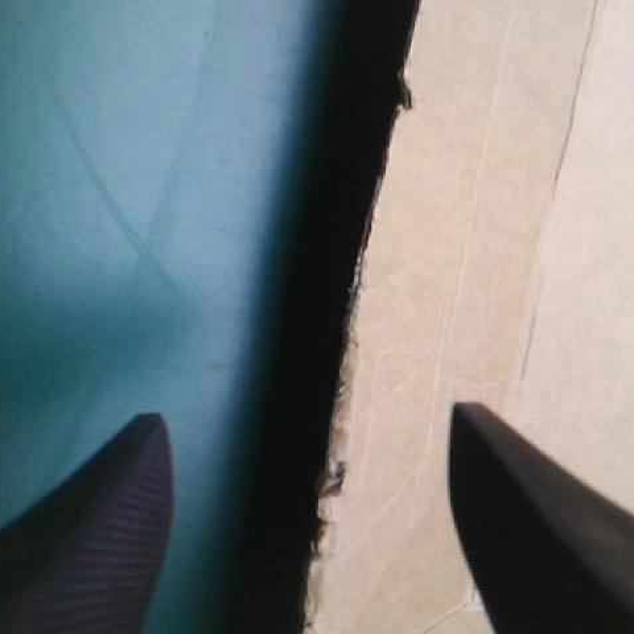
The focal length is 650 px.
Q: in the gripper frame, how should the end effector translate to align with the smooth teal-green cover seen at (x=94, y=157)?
left by 5.4cm, up by 4.3cm
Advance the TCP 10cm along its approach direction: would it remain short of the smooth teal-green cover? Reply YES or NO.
NO
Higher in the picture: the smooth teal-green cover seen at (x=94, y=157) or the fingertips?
the smooth teal-green cover seen at (x=94, y=157)
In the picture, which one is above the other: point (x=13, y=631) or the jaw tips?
the jaw tips
